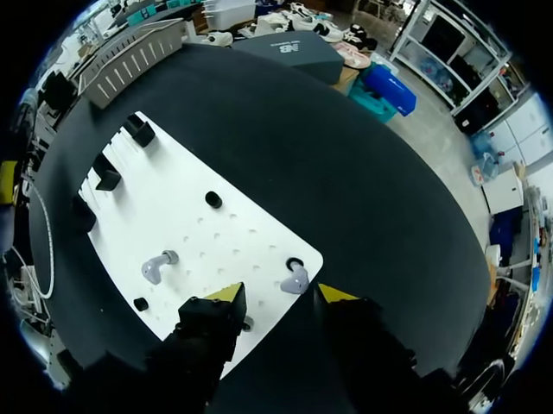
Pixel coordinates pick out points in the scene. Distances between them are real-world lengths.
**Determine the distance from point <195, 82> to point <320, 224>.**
25.2 centimetres

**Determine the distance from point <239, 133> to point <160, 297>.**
17.4 centimetres

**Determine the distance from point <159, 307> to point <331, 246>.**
16.3 centimetres

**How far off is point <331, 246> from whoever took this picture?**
14.9 centimetres

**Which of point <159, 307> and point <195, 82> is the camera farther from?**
point <195, 82>

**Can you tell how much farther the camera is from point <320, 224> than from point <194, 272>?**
2.1 centimetres

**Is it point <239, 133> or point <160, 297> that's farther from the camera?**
point <239, 133>

